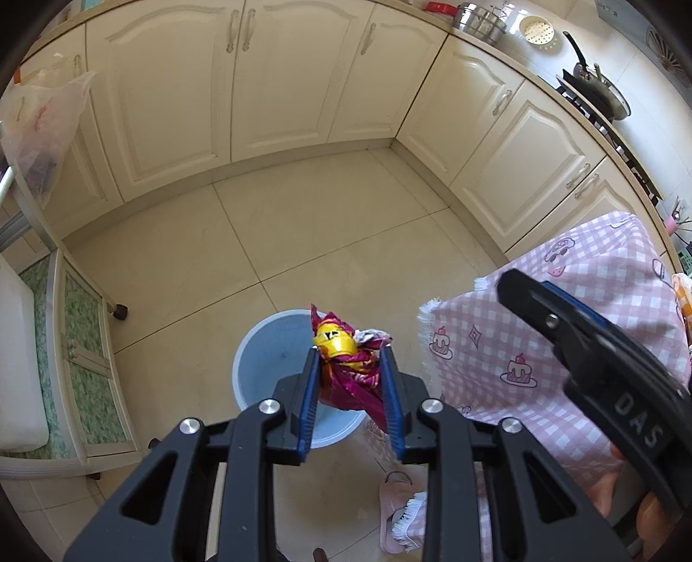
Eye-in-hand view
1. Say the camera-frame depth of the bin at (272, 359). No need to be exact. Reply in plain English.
From where the picture was taken, the bin at (272, 359) is about 0.54m away.
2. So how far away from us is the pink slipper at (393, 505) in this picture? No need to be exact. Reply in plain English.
The z-distance from the camera to the pink slipper at (393, 505) is 0.51m.
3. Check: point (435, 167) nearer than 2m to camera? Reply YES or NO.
YES
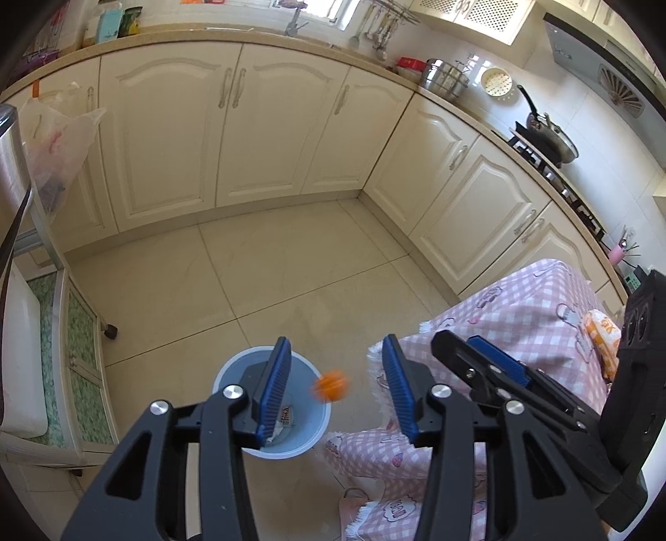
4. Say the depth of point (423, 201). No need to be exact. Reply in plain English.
From where the picture was taken, point (423, 201) is about 1.17m away.
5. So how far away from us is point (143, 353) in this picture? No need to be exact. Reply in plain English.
The z-distance from the camera to point (143, 353) is 0.61m.
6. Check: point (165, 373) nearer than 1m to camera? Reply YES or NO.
YES
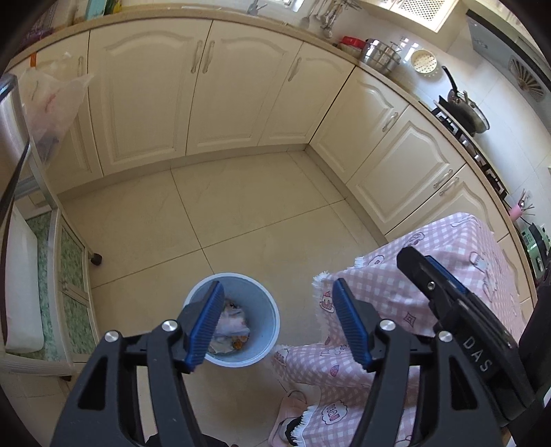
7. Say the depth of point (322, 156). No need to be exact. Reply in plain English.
From where the picture was taken, point (322, 156) is about 1.36m away.
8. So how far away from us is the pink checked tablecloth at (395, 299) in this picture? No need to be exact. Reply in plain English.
The z-distance from the camera to the pink checked tablecloth at (395, 299) is 0.31m.
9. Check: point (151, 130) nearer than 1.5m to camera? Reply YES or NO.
YES
